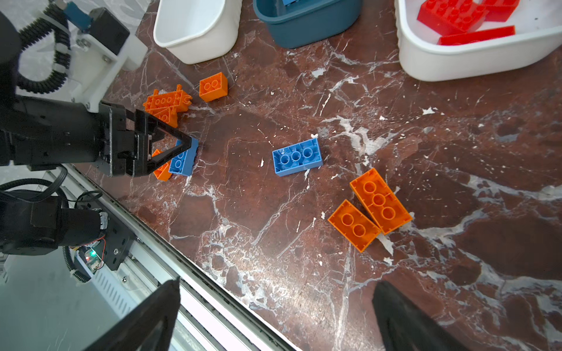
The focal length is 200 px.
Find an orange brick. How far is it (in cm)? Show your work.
Pixel: (348, 220)
Endpoints: (344, 235), (364, 215)
Size in pixels = sqrt((364 - 344)**2 + (235 - 215)**2) = 28 px
Actual size ~ 3.1 cm
Distance = focal length * actual size / size in pixels = 200 * 3.1 / 28 = 22.1 cm
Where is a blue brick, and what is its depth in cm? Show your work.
Pixel: (297, 157)
Endpoints: (274, 163), (319, 151)
Size in pixels = sqrt((319 - 274)**2 + (163 - 151)**2) = 47 px
Actual size ~ 6.5 cm
Distance = focal length * actual size / size in pixels = 200 * 6.5 / 47 = 27.7 cm
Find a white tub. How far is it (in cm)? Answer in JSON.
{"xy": [432, 62], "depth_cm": 21.1}
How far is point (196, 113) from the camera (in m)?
0.385
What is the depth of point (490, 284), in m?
0.190
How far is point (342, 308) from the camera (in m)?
0.229
